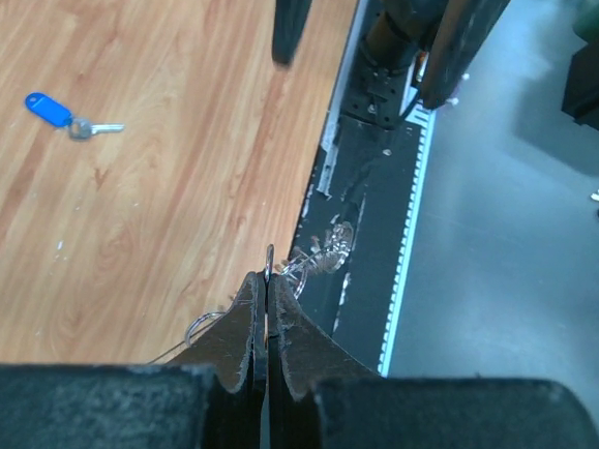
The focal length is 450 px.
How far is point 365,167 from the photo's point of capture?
515 millimetres

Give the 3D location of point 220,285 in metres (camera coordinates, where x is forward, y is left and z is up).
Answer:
(0.435, 0.078, -0.059)

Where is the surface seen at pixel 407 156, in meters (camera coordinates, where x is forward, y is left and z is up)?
(0.533, -0.125, 0.079)

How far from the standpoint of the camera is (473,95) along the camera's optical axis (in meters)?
0.59

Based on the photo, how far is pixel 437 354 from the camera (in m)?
0.48

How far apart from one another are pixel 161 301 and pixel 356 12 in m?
0.43

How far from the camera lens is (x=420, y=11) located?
0.44 meters

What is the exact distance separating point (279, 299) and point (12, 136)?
410 millimetres

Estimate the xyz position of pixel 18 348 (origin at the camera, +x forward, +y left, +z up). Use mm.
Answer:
(367, 243, -107)

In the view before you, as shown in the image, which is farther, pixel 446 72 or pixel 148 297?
pixel 148 297

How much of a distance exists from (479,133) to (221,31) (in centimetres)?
33.9

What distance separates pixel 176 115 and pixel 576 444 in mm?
477

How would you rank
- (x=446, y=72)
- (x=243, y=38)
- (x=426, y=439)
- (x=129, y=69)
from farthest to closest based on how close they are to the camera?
(x=243, y=38), (x=129, y=69), (x=446, y=72), (x=426, y=439)

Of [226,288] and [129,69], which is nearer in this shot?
[226,288]

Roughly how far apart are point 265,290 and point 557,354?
51.6cm

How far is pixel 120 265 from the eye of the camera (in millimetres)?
411

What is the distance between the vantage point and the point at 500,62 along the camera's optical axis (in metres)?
0.62

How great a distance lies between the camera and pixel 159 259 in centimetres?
42.3

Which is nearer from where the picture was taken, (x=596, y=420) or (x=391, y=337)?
(x=391, y=337)

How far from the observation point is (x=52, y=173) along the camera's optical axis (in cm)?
41.3

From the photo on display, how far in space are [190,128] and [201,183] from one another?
6.2cm

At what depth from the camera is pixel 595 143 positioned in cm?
63.2

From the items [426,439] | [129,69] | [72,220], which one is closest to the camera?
[426,439]
